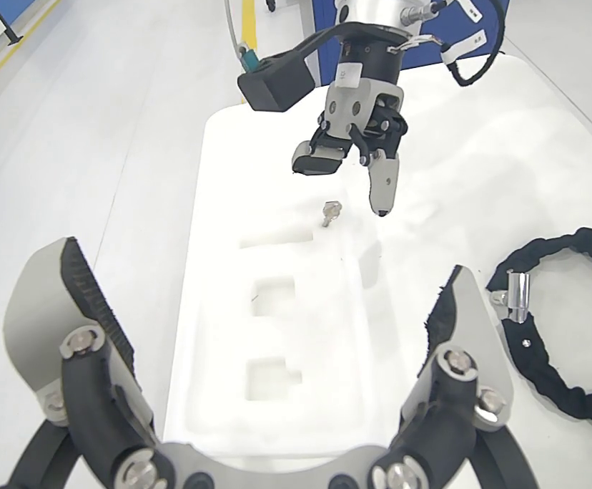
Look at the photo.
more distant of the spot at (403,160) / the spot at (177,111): The spot at (177,111).
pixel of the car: Can't see any car.
